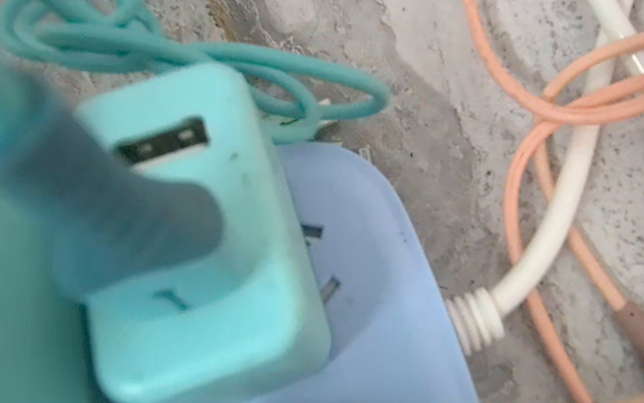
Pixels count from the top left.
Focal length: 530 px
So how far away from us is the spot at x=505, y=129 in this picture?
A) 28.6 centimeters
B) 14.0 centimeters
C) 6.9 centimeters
B) 14.0 centimeters
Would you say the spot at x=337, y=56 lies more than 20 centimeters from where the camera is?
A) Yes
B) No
B) No
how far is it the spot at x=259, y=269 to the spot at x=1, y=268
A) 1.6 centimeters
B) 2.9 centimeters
B) 2.9 centimeters
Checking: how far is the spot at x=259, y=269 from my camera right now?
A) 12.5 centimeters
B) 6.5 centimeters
B) 6.5 centimeters
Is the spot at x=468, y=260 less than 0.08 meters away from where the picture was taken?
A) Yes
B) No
B) No
